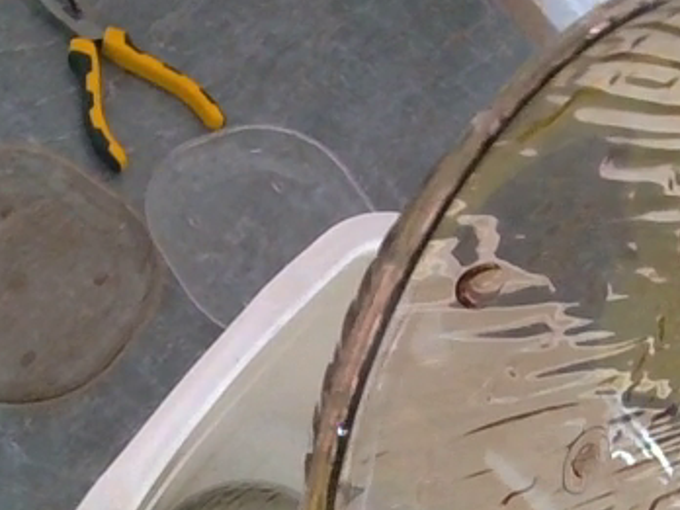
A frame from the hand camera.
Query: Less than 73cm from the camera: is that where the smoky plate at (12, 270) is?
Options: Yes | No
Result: Yes
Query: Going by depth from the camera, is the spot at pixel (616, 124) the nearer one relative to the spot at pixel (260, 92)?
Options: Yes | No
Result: Yes
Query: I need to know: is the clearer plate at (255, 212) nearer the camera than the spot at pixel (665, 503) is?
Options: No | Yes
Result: No
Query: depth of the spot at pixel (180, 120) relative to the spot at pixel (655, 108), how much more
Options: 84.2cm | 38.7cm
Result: 38.7cm
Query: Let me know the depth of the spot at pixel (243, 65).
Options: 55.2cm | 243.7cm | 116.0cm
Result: 55.2cm
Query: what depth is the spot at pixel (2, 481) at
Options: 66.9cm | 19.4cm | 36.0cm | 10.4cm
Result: 36.0cm
